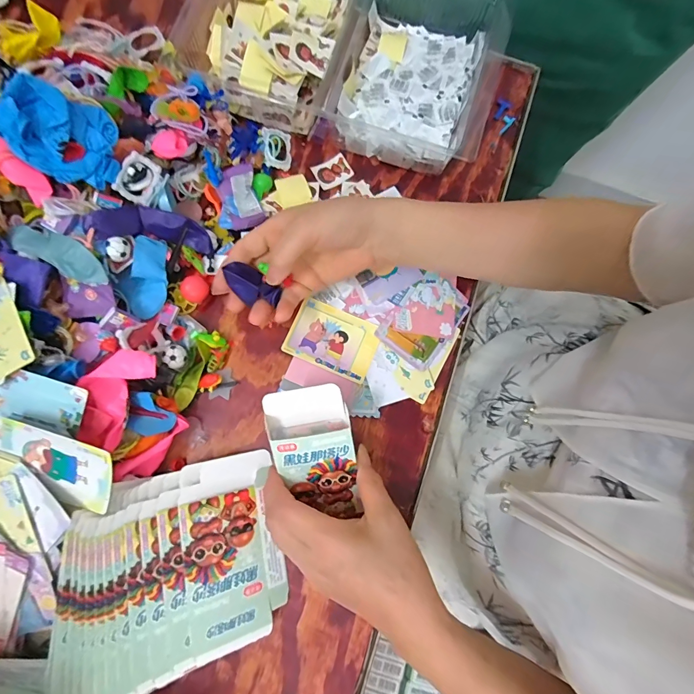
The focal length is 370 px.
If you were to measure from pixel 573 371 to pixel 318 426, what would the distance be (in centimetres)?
22.6

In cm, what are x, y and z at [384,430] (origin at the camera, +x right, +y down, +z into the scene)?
(3.6, 8.2, 36.7)

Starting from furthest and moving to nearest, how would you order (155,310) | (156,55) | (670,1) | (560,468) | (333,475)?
(670,1)
(156,55)
(155,310)
(333,475)
(560,468)

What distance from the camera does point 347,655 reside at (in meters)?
0.330

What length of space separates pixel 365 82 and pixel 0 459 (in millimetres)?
503

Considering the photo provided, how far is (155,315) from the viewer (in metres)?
0.346

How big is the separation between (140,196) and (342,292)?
0.211 m

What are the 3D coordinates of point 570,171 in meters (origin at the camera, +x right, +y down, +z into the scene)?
(0.583, -0.460, 0.981)

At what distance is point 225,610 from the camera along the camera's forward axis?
306 millimetres

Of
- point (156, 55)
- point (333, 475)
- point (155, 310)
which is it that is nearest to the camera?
point (333, 475)

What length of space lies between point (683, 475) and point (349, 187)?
1.176ft

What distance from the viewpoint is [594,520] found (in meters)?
0.228

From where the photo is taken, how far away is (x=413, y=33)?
1.416 ft

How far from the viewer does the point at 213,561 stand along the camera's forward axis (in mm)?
307

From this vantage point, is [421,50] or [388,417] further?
[421,50]

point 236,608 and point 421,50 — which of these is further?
point 421,50

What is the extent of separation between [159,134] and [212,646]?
44.9 cm

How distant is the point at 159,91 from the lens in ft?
1.208

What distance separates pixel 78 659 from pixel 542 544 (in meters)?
0.334

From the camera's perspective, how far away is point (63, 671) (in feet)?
0.847

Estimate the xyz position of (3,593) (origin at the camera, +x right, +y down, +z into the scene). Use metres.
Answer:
(-0.264, 0.189, 0.278)

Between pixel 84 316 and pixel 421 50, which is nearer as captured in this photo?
pixel 84 316

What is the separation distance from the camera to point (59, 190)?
0.323 metres
